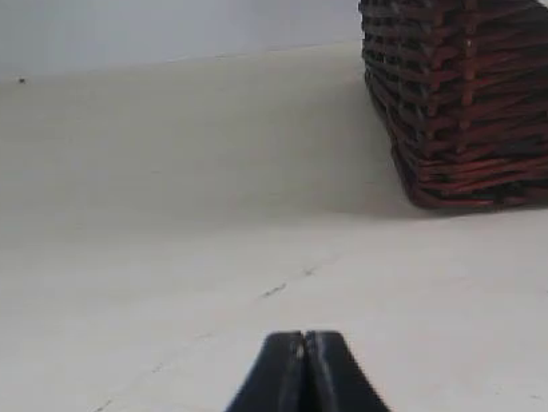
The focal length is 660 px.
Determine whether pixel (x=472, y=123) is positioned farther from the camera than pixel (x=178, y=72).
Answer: no
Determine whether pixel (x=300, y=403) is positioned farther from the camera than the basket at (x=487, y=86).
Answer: no
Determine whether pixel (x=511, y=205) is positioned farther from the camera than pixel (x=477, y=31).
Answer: yes
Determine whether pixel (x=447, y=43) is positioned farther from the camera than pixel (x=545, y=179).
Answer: no
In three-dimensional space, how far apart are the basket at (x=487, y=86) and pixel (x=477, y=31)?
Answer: about 1.4 inches
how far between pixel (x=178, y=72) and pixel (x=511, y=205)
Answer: about 14.9 inches
